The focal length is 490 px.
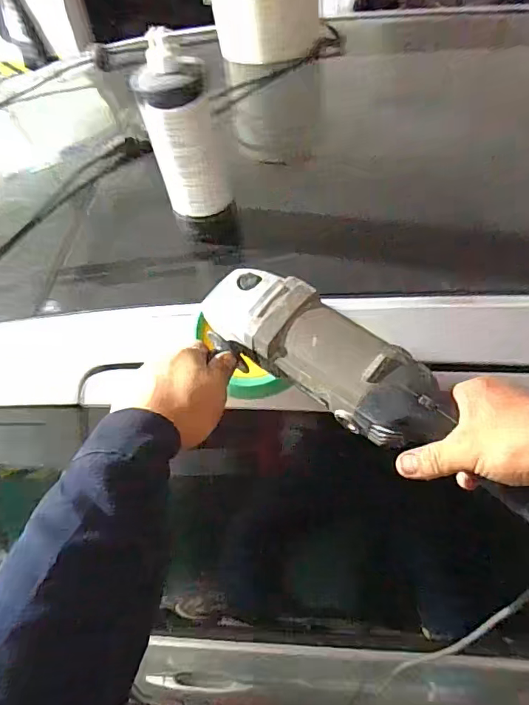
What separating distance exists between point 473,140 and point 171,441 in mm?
1025

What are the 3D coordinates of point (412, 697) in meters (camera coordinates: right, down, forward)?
(0.537, 1.252, 1.769)

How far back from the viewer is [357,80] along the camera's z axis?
1194mm

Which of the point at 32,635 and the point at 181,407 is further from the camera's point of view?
the point at 181,407

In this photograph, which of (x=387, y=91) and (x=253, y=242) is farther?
(x=387, y=91)

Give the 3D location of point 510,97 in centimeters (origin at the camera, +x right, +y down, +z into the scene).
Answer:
(50.5, -52.3, 100.0)

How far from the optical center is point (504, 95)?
1010 mm

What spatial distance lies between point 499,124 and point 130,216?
0.788 metres

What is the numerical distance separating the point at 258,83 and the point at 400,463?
1.038 metres

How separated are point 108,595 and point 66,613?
0.033 m

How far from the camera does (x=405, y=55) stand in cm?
112.8

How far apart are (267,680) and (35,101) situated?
251.5cm

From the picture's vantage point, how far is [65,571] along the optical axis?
0.293 m

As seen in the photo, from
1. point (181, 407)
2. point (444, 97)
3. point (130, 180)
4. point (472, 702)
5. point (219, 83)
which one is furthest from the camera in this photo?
point (472, 702)

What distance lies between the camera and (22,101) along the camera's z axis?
6.802 feet

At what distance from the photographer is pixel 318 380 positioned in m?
0.443

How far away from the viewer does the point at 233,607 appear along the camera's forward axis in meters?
1.312

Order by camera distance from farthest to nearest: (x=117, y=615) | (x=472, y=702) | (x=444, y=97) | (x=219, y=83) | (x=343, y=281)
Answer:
(x=472, y=702) → (x=219, y=83) → (x=444, y=97) → (x=343, y=281) → (x=117, y=615)

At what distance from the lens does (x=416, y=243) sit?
73.8cm

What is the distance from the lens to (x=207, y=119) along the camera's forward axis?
61.0 centimetres

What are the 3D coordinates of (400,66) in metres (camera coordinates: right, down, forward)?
(0.318, -0.667, 1.137)

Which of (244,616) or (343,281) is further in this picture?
(244,616)

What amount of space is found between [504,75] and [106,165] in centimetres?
82.3
